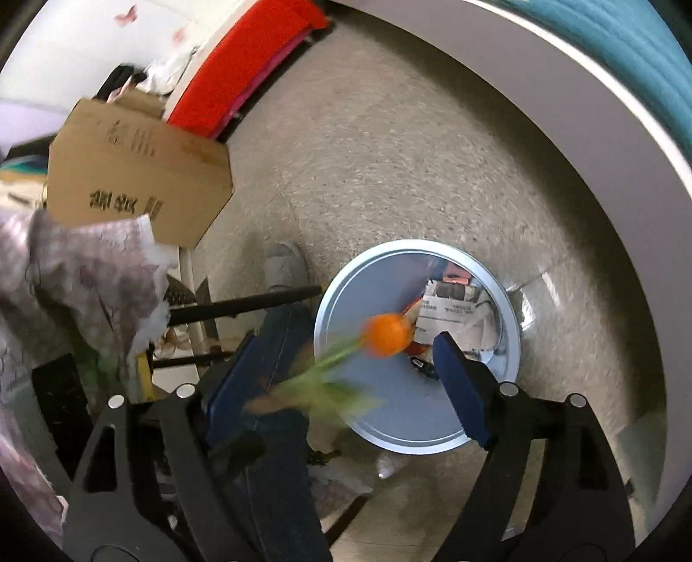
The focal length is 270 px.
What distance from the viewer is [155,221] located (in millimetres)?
915

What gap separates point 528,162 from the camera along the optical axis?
1.364 feet

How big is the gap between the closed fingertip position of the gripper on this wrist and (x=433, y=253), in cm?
17.0

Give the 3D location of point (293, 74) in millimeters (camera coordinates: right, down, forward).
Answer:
(-230, -813, 899)

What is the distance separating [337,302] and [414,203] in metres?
0.33

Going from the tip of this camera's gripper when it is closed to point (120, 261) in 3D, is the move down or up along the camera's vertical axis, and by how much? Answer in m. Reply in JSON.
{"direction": "up", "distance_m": 0.043}

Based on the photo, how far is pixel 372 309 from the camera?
421 mm

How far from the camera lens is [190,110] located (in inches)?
34.41

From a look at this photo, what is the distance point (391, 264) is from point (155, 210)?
1021 millimetres

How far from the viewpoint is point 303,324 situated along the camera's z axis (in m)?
0.56

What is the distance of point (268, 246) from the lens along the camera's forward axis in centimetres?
82.7

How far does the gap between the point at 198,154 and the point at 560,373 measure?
1356 mm

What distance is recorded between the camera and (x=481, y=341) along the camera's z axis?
40.1cm

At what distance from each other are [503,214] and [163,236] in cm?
127.1

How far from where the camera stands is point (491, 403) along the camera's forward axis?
0.232 ft

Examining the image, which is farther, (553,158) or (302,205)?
(302,205)

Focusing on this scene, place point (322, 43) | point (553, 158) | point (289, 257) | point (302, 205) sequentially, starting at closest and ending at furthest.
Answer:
point (553, 158)
point (289, 257)
point (302, 205)
point (322, 43)

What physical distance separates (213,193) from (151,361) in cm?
85.7

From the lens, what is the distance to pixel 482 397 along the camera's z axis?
0.240 ft

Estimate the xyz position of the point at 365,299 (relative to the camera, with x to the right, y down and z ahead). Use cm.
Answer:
(2.6, 4.8, 38.9)

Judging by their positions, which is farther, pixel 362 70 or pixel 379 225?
pixel 362 70

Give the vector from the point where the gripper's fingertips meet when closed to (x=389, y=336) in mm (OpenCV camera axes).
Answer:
(30, 16, 65)

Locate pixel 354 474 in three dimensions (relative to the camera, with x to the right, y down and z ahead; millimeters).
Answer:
(19, 566, 565)

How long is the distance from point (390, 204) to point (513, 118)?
35.6 centimetres

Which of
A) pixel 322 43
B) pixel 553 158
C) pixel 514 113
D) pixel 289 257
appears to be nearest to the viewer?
pixel 553 158

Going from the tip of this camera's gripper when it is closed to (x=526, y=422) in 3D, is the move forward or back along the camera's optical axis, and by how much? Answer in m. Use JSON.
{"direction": "back", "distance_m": 0.072}
